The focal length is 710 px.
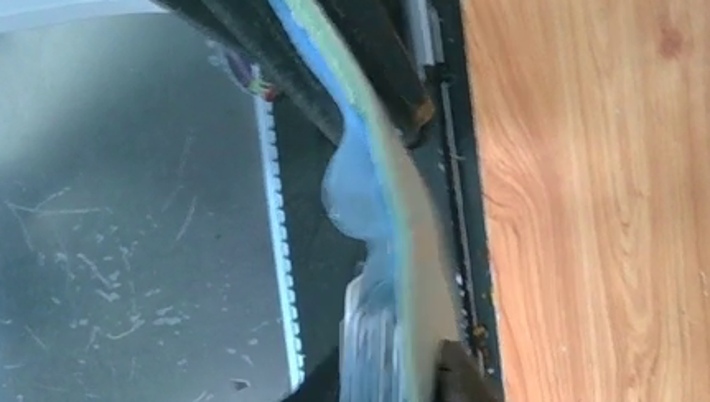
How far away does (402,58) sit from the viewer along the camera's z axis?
0.119 m

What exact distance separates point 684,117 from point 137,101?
38.2 centimetres

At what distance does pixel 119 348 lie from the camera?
21.46 inches

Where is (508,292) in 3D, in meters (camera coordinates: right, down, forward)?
(0.091, 0.054, 0.408)

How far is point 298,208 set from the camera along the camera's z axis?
475mm

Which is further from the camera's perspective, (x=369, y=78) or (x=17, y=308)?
(x=17, y=308)

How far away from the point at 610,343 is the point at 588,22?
7.11 inches

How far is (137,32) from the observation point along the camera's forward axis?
1.812ft

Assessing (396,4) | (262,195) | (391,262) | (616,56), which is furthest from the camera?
(262,195)

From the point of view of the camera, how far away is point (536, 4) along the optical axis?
0.410 m

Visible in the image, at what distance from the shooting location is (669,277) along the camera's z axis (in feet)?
1.201

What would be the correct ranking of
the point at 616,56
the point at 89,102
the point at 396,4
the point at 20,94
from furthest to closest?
the point at 20,94, the point at 89,102, the point at 396,4, the point at 616,56

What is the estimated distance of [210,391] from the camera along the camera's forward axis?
504mm

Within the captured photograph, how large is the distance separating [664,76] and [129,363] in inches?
16.49

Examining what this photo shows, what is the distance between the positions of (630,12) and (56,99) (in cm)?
43.4

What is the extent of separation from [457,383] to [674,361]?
30.2 centimetres

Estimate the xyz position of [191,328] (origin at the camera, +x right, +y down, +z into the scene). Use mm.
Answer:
(-115, 92, 513)

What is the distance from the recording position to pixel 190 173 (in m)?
0.522

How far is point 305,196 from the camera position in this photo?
0.472 metres

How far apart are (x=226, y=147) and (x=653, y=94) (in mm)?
283

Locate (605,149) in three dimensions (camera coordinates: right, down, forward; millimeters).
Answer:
(140, -29, 387)

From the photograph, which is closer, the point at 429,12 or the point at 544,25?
the point at 544,25

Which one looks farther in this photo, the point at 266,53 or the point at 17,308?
the point at 17,308
